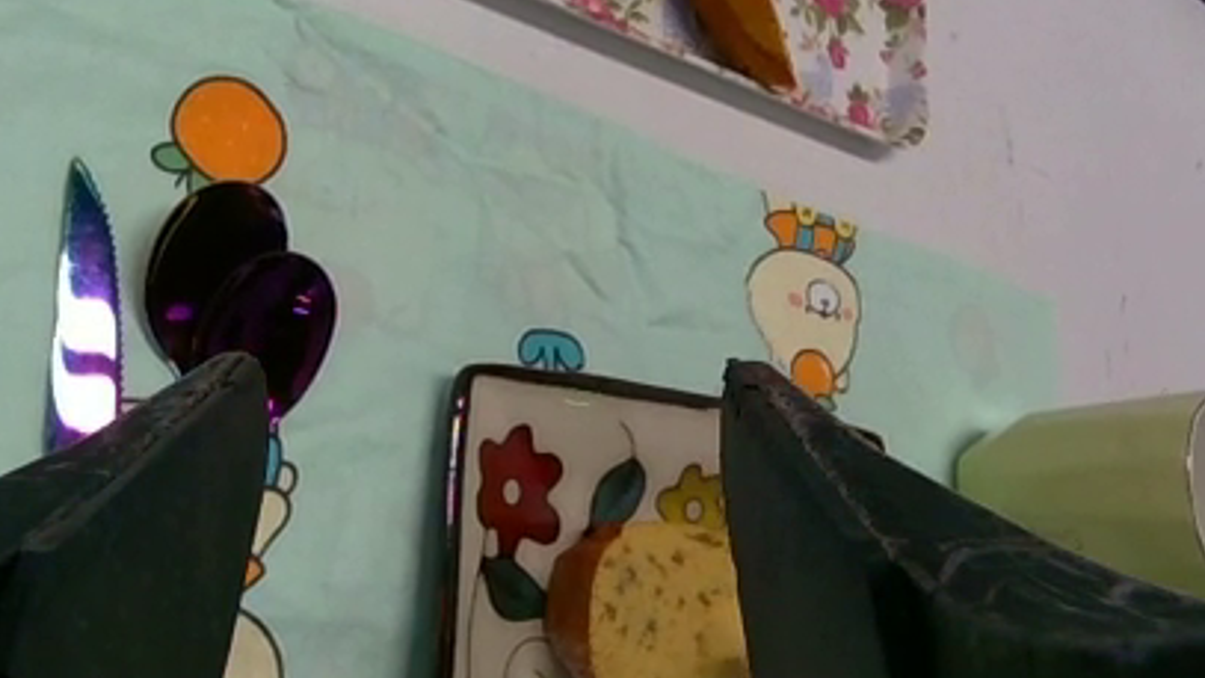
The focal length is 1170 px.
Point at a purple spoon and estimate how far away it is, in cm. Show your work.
Position in the image: (232, 300)
Opposite edges: (222, 286), (324, 362)
Apparent span = √((324 - 222)² + (362 - 286)²) = 127 px
True span ≈ 3.6 cm
Depth = focal length × true span / apparent span = 1170 × 3.6 / 127 = 33.2 cm
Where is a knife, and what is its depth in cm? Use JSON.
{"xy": [84, 309], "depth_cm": 31.1}
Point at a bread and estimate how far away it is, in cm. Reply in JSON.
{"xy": [673, 646], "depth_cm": 37.2}
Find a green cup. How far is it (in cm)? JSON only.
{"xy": [1117, 487], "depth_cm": 45.9}
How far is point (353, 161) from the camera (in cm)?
37.1
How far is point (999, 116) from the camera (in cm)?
61.9
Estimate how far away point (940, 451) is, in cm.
53.0
